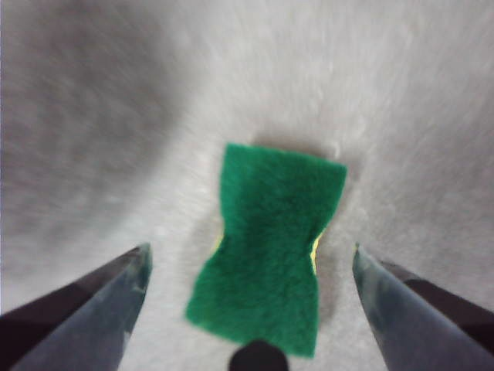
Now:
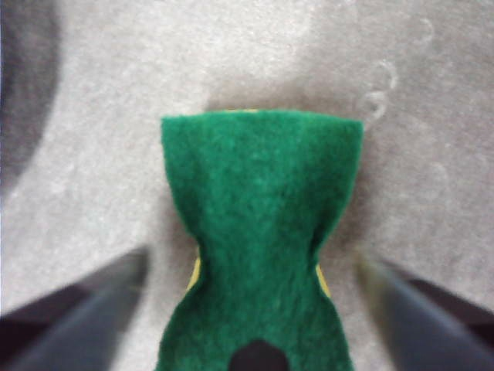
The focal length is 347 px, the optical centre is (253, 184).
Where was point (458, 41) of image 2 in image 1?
[381, 132]
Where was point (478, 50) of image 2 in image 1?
[393, 139]
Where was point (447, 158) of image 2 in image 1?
[369, 205]
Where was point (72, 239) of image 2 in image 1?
[120, 232]
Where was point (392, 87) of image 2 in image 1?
[337, 157]
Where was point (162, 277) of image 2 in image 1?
[174, 264]
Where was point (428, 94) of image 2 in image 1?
[359, 163]
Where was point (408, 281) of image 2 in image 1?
on the gripper
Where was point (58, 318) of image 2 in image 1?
on the gripper
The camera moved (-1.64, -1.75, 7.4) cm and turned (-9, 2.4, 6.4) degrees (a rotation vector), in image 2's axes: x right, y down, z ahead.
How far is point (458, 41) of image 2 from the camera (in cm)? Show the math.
Match in image 1: (381, 132)
Lens distortion: small
Corrected for the turn = (381, 132) rotated by (9, -2.4, -6.4) degrees = (360, 62)
Disparity in x = 360 - 458 = -98 px
Pixels from centre = 360 - 253 = 107 px
Depth = (focal length × move right - pixels from centre × move ahead) / disparity = (347 × (-1.64) - 107 × 7.4) / (-98) = (-569.08 - 791.8) / (-98) = -1360.88 / (-98) = 13.9 cm
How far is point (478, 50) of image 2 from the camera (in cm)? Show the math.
Match in image 1: (393, 139)
Lens distortion: small
Corrected for the turn = (393, 139) rotated by (9, -2.4, -6.4) degrees = (372, 68)
Disparity in x = 372 - 478 = -106 px
Pixels from centre = 372 - 253 = 119 px
Depth = (focal length × move right - pixels from centre × move ahead) / disparity = (347 × (-1.64) - 119 × 7.4) / (-106) = (-569.08 - 880.6) / (-106) = -1449.68 / (-106) = 13.7 cm
